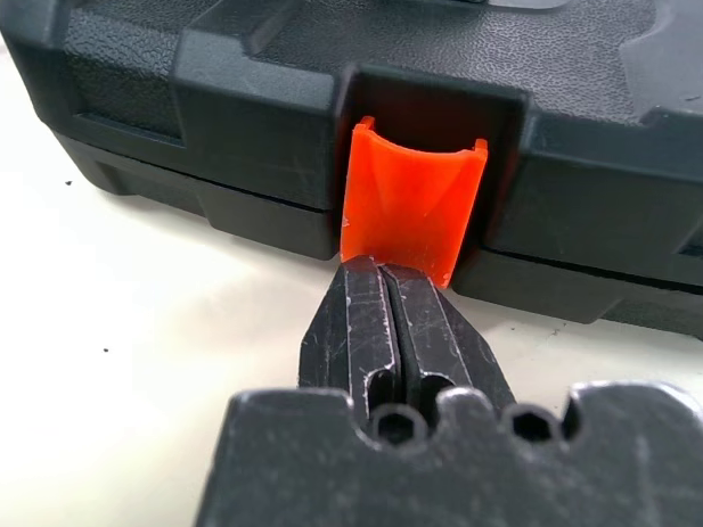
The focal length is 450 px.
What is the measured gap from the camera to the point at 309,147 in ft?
0.299

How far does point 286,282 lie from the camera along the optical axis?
130 mm

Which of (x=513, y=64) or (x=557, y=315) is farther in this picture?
(x=557, y=315)

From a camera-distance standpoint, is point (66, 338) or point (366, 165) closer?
point (366, 165)

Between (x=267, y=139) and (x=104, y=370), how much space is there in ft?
0.248

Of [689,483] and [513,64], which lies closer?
[689,483]

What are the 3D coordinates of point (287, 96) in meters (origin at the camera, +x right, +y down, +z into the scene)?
(-0.012, -0.032, 0.085)

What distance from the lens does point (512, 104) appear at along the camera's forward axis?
81mm

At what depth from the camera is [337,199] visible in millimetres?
104

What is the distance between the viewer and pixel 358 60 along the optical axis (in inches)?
3.41

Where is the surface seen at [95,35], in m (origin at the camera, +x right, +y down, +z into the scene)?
(-0.055, -0.049, 0.095)

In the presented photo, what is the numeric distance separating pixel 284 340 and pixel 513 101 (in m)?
0.079

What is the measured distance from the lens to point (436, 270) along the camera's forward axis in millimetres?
99

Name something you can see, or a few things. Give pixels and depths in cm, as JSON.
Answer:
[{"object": "orange latch", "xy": [410, 203], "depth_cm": 9.0}]

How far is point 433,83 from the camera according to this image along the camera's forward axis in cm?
8.3

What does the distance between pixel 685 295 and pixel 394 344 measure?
0.071 m

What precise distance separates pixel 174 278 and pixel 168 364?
2.7cm

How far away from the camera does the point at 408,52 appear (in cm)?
8.9
